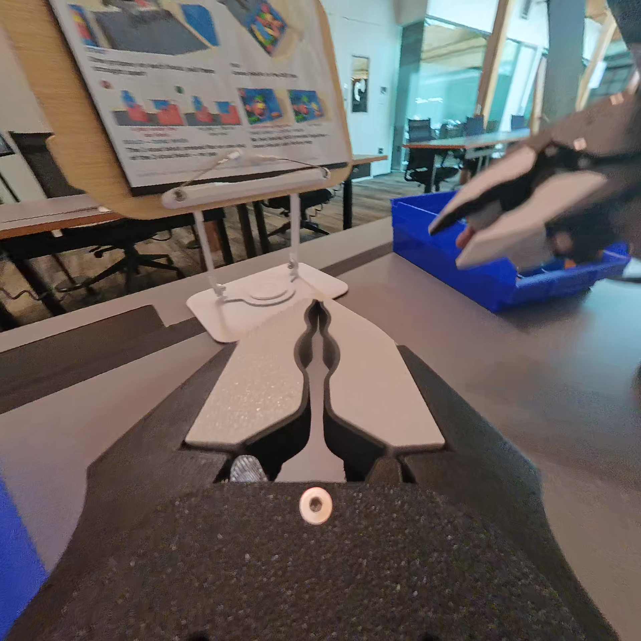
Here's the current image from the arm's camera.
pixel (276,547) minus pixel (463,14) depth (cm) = -478.2
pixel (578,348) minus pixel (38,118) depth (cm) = -392.4
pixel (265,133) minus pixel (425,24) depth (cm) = -435.2
